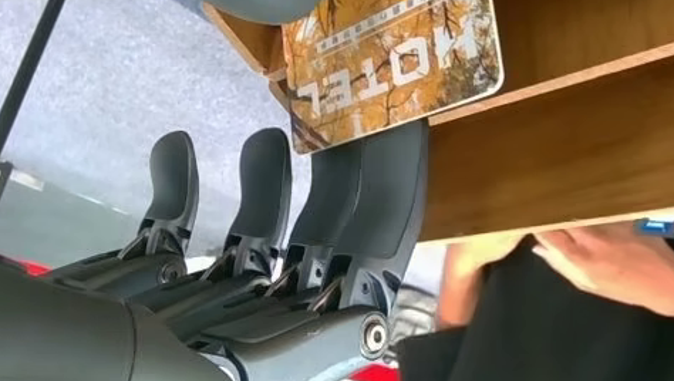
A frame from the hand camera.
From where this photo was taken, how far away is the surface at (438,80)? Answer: Relative to the camera, the surface at (438,80) sits at a depth of 0.109 metres.
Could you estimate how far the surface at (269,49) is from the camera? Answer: The range from the camera to the surface at (269,49) is 0.142 metres.
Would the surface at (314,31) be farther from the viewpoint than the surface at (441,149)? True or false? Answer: false
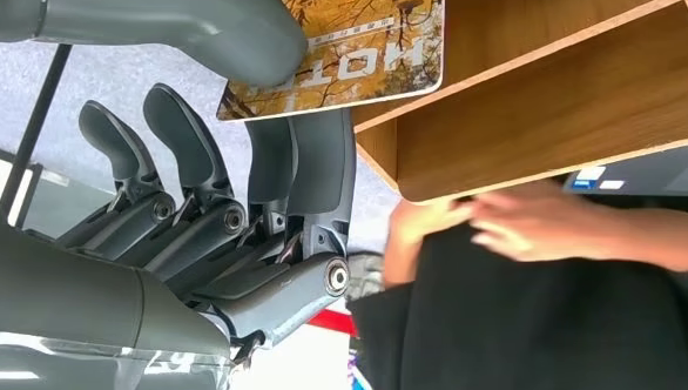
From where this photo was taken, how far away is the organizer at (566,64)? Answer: Relative to the camera, the organizer at (566,64) sits at a depth of 0.130 metres.
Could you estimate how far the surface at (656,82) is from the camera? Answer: The range from the camera to the surface at (656,82) is 0.114 metres.
